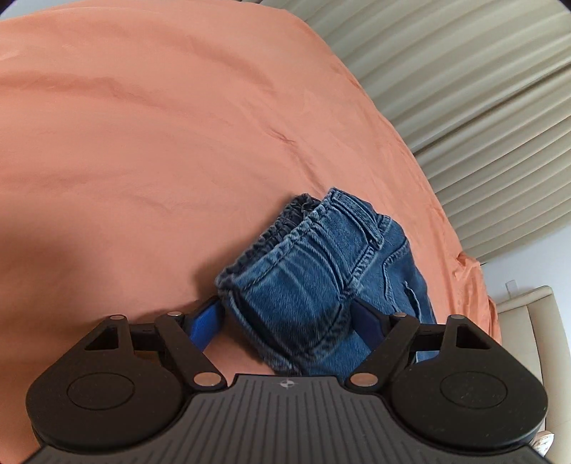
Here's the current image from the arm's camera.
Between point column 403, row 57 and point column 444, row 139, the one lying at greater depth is point column 444, row 139.
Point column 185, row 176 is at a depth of 16.3 cm.
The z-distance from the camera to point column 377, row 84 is 116.2 cm.
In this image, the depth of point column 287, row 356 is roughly 13.4 cm.
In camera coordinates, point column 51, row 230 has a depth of 9.3 cm.
